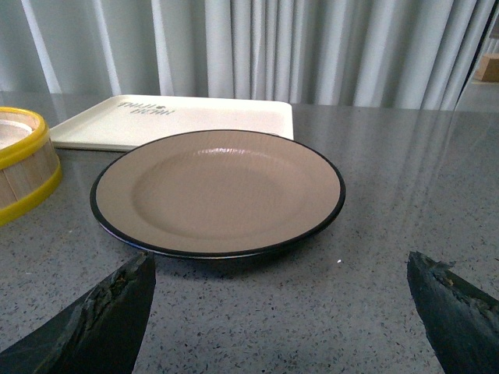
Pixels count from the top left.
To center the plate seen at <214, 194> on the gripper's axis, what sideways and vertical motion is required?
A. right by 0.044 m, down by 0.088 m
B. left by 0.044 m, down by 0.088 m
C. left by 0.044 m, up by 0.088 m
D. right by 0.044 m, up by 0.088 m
B
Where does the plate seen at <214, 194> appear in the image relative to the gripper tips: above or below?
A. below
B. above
B
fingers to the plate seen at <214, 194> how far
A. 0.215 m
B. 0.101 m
A
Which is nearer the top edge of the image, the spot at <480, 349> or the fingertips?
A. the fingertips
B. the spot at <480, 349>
A
